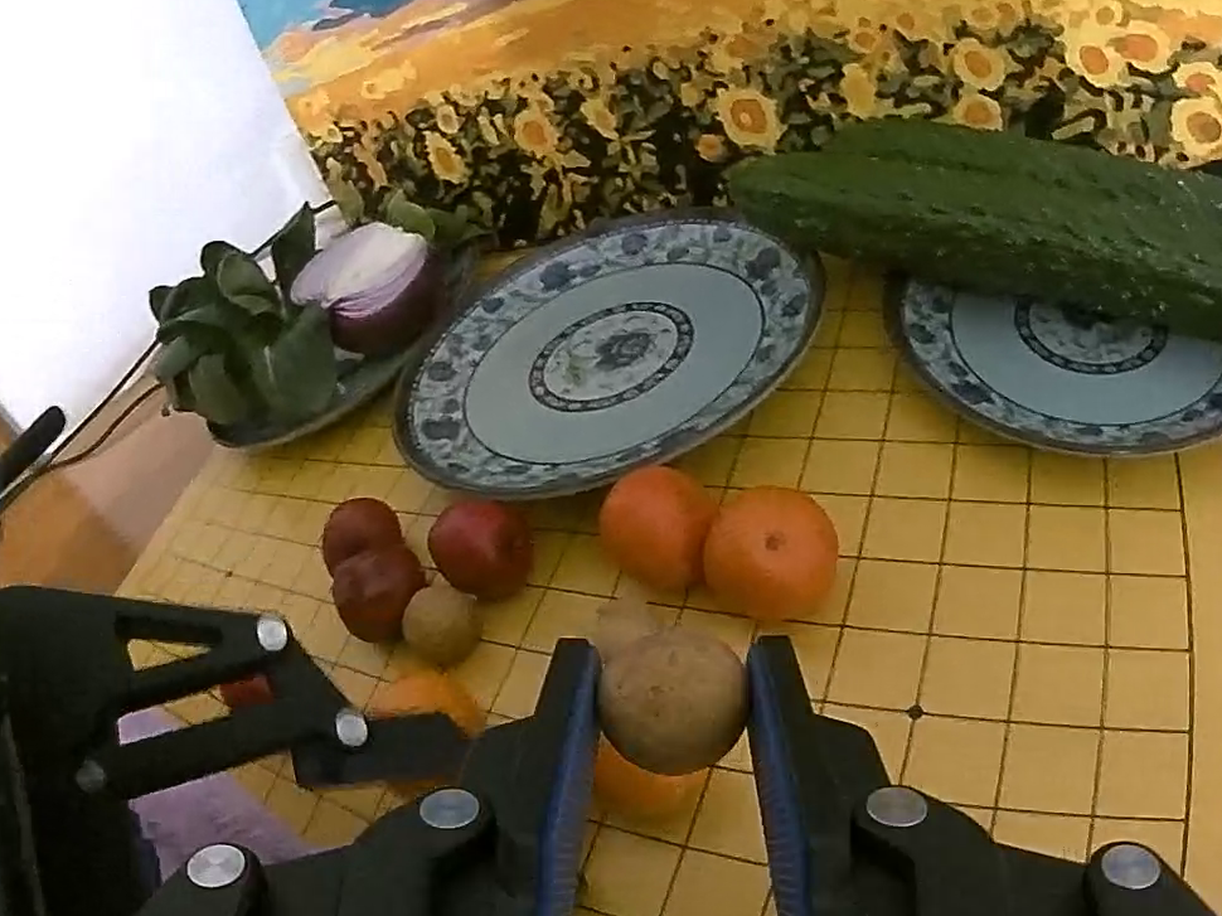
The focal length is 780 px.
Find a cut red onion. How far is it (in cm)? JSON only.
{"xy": [372, 284], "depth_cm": 33.2}
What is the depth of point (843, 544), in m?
0.216
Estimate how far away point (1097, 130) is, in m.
0.262
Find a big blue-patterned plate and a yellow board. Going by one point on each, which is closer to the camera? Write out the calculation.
Big blue-patterned plate: at (624, 340), depth ≈ 30.4 cm
Yellow board: at (1029, 625), depth ≈ 18.0 cm
Compare the depths: 18.0 < 30.4
Closer to the camera: yellow board
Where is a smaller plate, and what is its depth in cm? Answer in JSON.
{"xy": [1051, 374], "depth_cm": 22.9}
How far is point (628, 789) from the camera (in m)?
0.174
